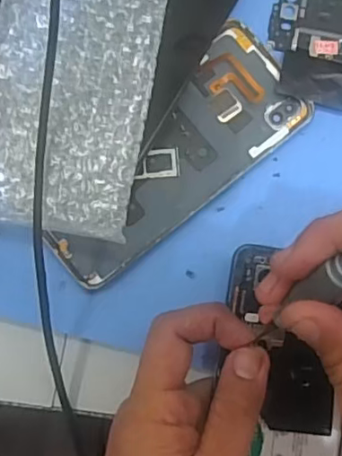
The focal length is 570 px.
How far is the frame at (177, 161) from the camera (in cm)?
31.1
